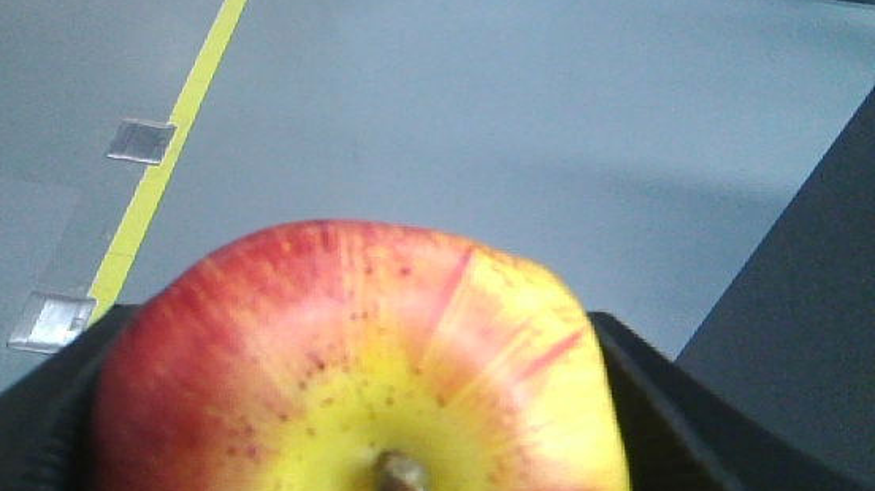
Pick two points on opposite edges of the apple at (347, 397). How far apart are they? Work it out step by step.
Actual size ≈ 6.1 cm
Opposite edges: (95, 397), (611, 397)
Apparent size = 611 - 95 = 516 px
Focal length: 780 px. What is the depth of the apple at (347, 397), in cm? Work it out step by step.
Distance from the camera = focal length × actual size / apparent size = 780 × 6.1 / 516 = 9.2 cm
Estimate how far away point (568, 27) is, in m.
1.974
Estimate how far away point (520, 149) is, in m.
1.696
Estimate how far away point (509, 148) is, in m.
1.698
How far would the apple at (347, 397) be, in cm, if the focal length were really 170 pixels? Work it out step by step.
Distance from the camera = focal length × actual size / apparent size = 170 × 6.1 / 516 = 2.0 cm
